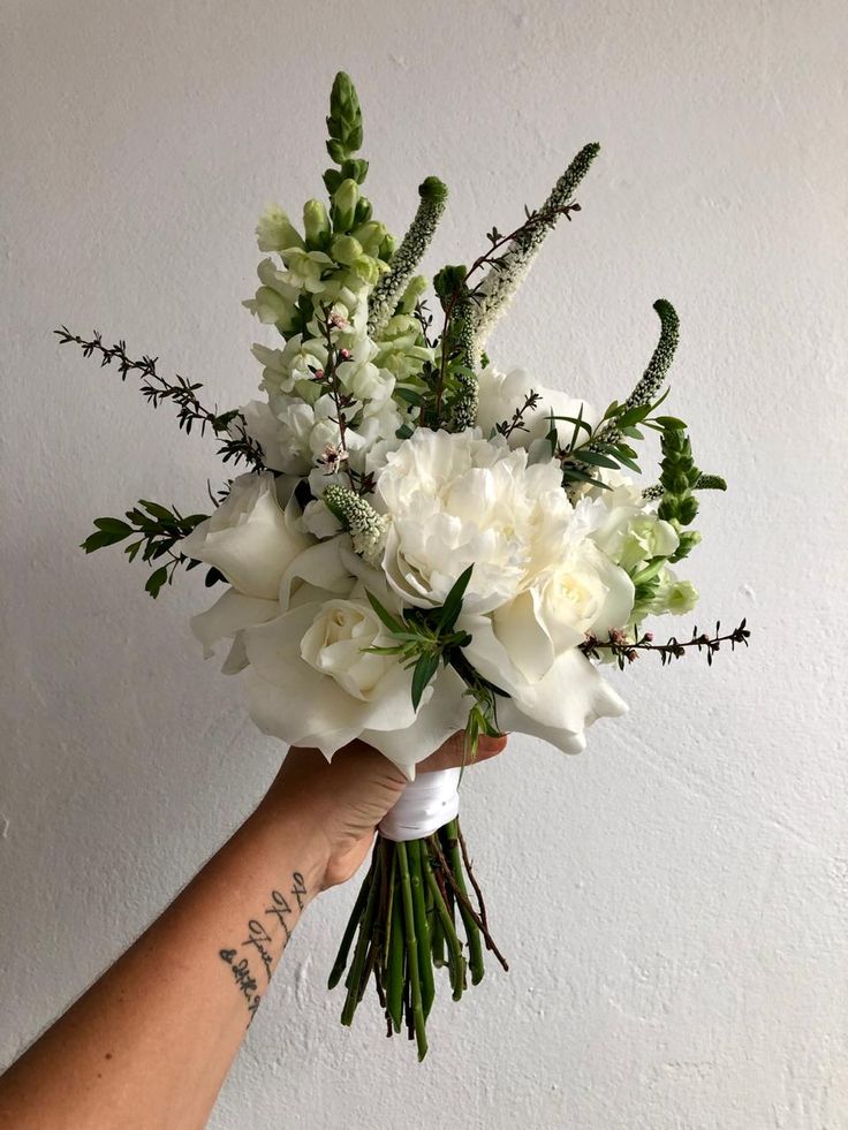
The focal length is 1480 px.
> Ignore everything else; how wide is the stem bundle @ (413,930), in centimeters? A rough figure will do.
about 8 centimeters
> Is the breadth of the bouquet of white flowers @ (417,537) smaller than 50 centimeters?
yes
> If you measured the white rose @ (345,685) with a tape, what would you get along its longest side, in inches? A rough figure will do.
about 4 inches
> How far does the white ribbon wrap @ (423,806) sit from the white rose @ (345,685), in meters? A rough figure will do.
about 0.15 meters
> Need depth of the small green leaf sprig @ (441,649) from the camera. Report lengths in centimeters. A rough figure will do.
about 63 centimeters
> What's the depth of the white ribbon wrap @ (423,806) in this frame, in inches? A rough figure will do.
about 30 inches
